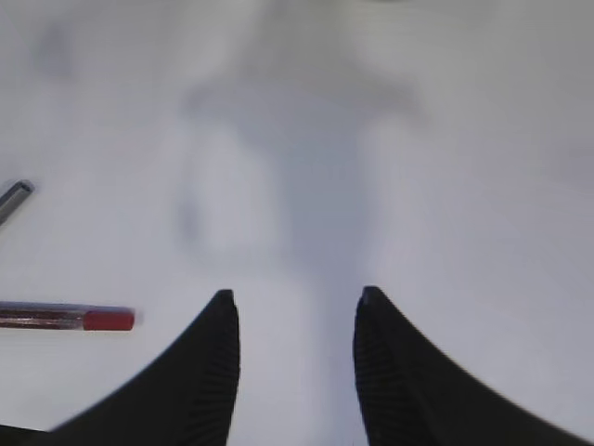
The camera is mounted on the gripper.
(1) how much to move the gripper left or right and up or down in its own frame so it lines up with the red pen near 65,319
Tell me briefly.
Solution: Move the gripper 16.3cm left and 13.9cm down.
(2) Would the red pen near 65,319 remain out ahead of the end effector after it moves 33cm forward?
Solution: no
